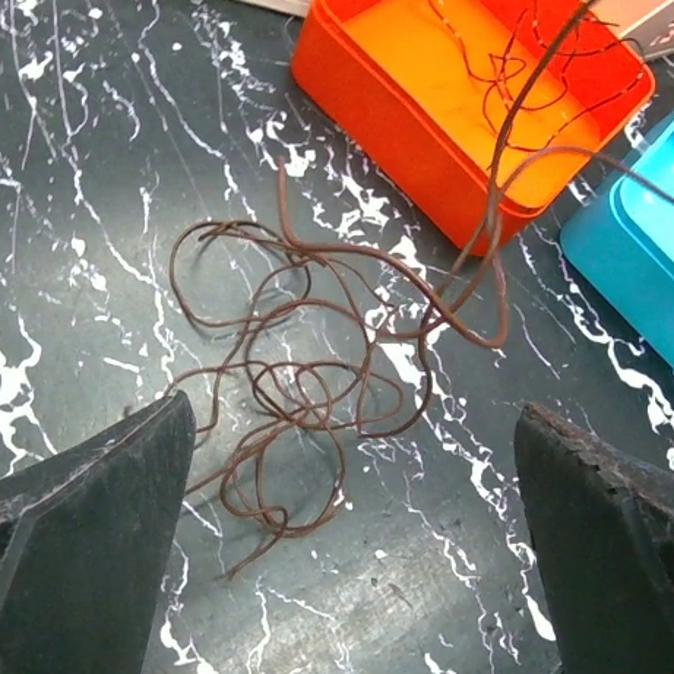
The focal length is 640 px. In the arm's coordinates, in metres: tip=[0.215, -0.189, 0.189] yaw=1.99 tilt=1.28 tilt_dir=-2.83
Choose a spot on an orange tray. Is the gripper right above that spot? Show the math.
Orange tray: pixel (380, 72)
Going straight down, the gripper lands at: (225, 499)
Gap right in the picture ≈ 0.058 m
Gap up in the picture ≈ 0.228 m
Picture right, in the arm's axes = (cos(yaw), sin(yaw)) = (cos(1.99), sin(1.99)) = (-0.407, 0.913)
Picture up, in the arm's axes = (-sin(yaw), cos(yaw)) = (-0.913, -0.407)
Move = gap right · picture right + gap up · picture up = 0.058 · (-0.407, 0.913) + 0.228 · (-0.913, -0.407) = (-0.232, -0.040) m
New position = tip + move = (0.215, -0.189) + (-0.232, -0.040) = (-0.017, -0.229) m
Length of the move = √((-0.232)² + (-0.040)²) = 0.235 m
Lined up (within 0.02 m)? 0.235 ≥ 0.02, so no
